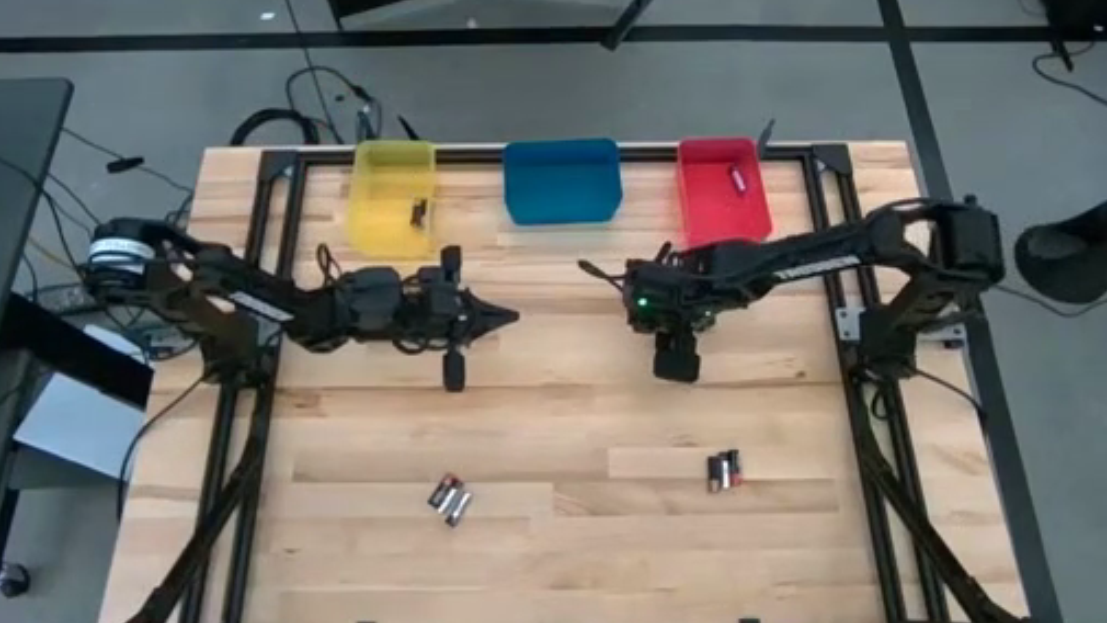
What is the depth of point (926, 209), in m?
0.710
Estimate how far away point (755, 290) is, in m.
0.805
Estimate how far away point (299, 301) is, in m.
0.829
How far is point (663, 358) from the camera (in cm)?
95.4
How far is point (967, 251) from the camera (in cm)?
67.9
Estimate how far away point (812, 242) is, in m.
0.750
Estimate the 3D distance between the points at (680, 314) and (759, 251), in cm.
16.9
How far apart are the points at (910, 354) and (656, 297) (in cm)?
34.1
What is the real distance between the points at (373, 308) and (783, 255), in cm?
46.6
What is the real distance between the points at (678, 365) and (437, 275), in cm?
35.0
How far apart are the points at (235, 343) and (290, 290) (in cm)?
14.5
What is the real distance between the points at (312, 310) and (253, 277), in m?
0.099
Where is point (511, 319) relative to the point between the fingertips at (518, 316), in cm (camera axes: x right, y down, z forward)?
-0.8, 0.2, -1.0
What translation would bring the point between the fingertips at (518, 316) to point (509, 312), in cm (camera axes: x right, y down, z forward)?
-1.1, -0.6, -0.7
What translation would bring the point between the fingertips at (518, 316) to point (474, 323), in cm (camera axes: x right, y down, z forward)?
-5.5, 0.5, -3.6
